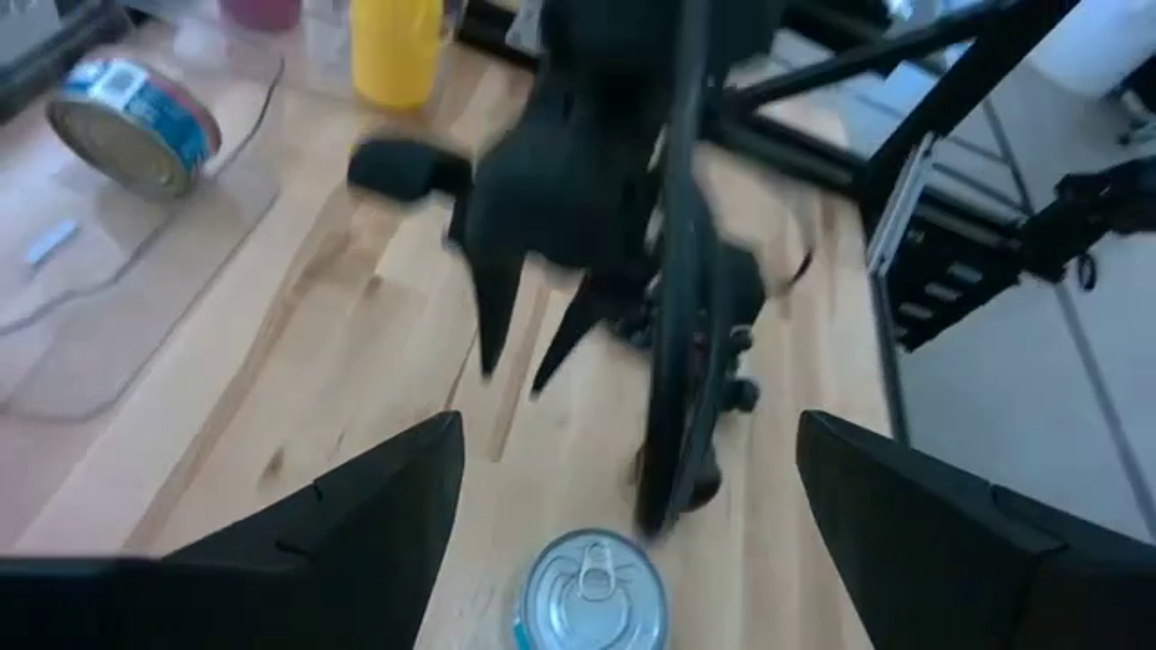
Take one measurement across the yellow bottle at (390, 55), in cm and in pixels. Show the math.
Actual size ≈ 7.3 cm
Edges: (353, 55), (439, 55)
Size in the image = 439 - 353 = 86 px
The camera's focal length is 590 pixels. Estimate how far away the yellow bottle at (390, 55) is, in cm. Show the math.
Distance = focal length · actual size / size in the image = 590 · 7.3 / 86 = 50.1 cm
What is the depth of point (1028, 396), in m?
1.944
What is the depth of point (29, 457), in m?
0.307
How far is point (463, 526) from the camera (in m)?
0.356
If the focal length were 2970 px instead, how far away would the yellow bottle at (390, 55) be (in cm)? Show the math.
Distance = focal length · actual size / size in the image = 2970 · 7.3 / 86 = 252.1 cm
